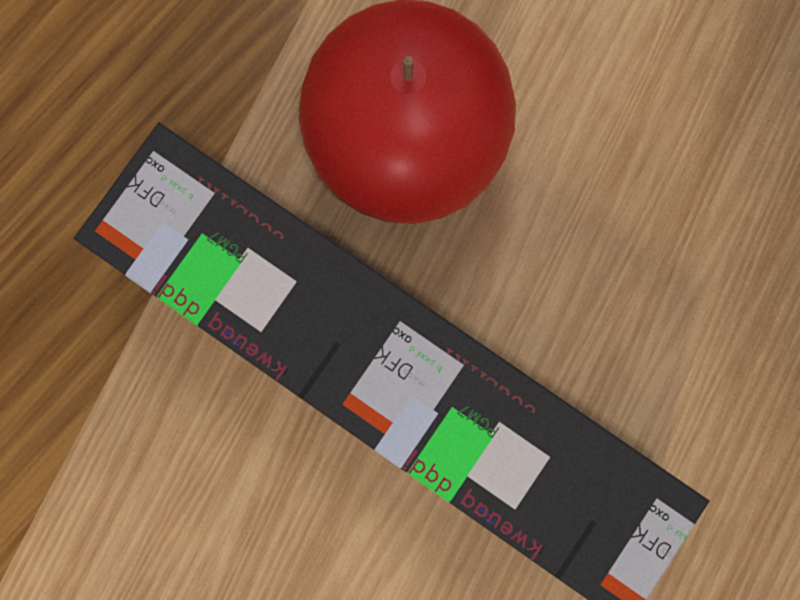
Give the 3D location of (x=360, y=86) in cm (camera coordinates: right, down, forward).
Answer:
(-1.1, -5.9, 19.0)

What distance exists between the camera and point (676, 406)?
0.244 m

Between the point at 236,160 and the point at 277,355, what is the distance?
8.4 cm

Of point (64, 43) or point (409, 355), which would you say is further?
point (64, 43)

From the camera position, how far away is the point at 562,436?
205 millimetres

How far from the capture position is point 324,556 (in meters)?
0.240

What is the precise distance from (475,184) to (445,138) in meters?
0.021

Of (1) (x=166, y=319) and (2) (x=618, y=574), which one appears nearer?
(2) (x=618, y=574)

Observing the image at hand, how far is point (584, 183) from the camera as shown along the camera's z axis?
0.250 meters

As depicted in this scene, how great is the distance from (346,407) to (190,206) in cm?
7.8

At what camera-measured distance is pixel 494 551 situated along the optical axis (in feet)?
0.789

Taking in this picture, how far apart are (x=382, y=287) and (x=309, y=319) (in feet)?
0.079

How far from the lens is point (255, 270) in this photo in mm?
209

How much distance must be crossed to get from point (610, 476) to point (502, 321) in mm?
67

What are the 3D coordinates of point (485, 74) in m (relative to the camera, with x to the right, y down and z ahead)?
(0.024, -0.064, 0.195)

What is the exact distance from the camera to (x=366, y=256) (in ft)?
0.815

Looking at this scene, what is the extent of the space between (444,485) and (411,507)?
43mm

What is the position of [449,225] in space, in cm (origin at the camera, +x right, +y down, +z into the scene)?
(1.8, -2.7, 24.9)

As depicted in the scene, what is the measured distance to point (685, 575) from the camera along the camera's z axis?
0.240 metres

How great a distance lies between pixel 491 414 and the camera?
206 millimetres
